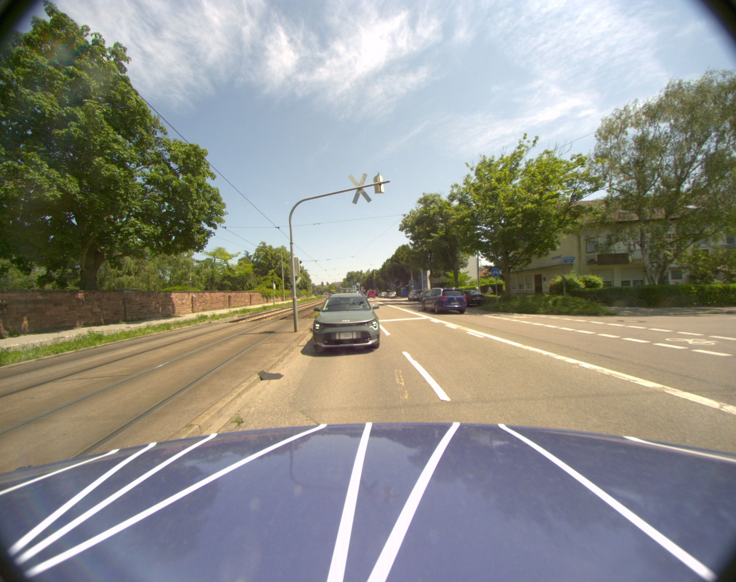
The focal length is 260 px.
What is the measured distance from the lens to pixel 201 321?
1589 centimetres

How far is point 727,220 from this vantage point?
15019mm

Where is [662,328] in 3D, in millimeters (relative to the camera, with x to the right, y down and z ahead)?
(10810, 1257, 9532)

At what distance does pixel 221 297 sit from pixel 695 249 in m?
40.6

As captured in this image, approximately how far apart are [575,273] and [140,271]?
78.8 m

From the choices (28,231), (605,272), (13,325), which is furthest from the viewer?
(605,272)

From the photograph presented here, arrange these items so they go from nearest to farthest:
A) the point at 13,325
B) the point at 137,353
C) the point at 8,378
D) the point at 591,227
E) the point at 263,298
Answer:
the point at 8,378 < the point at 137,353 < the point at 13,325 < the point at 591,227 < the point at 263,298

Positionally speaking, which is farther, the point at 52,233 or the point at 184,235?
the point at 184,235

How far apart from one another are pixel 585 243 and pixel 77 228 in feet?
115

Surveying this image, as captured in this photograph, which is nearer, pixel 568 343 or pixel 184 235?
pixel 568 343

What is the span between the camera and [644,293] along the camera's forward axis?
1585 centimetres

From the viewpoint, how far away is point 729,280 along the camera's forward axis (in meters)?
18.5

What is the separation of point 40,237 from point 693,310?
110 ft

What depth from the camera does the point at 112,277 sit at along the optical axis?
1878 inches

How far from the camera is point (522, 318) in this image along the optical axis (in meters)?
13.7

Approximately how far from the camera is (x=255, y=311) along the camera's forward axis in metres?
24.1

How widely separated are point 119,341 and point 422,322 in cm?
1257

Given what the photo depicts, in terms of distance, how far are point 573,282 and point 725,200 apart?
26.1ft

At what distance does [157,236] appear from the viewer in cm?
1570

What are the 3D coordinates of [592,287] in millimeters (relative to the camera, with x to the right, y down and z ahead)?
(17213, -514, 19972)

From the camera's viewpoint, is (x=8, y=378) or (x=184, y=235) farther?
(x=184, y=235)

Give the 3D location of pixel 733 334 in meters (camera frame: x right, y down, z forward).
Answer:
(11.45, 1.26, 8.13)

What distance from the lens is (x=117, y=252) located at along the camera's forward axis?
14.1 metres
